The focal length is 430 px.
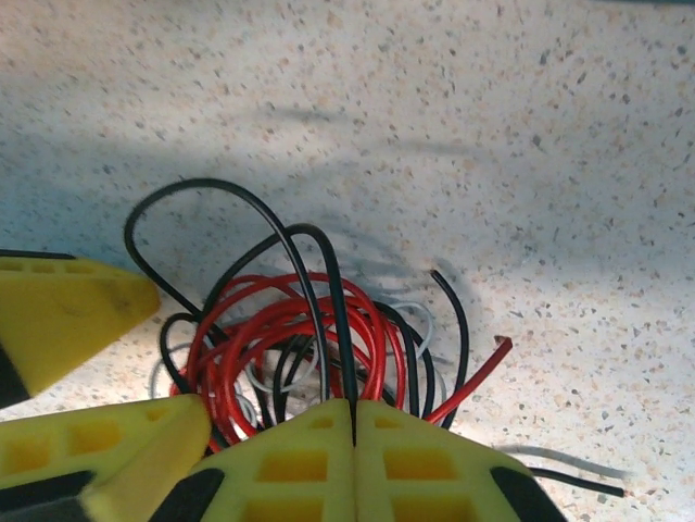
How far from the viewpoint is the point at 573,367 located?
16.7 cm

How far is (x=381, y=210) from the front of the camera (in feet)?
0.580

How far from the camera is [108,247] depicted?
200 millimetres

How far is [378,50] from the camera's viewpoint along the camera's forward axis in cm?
17.4

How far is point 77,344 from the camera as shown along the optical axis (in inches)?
6.51

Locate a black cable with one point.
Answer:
(339, 326)

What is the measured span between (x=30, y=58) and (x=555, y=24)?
0.771ft

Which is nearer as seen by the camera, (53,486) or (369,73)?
(53,486)

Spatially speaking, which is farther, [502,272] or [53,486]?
[502,272]

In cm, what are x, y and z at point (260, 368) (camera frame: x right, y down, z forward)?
(-3.8, 4.4, 18.4)

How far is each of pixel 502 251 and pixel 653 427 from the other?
89mm

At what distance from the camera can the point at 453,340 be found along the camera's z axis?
17.5 centimetres

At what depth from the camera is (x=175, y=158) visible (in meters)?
0.191

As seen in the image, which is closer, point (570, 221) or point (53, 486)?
point (53, 486)

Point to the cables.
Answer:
(281,326)

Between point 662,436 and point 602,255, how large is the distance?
7.4 cm

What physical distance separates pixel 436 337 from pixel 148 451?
0.378 feet

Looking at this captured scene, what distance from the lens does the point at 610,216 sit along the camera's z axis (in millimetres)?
162

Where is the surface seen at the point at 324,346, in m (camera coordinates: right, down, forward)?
(-0.008, 0.027, 0.140)
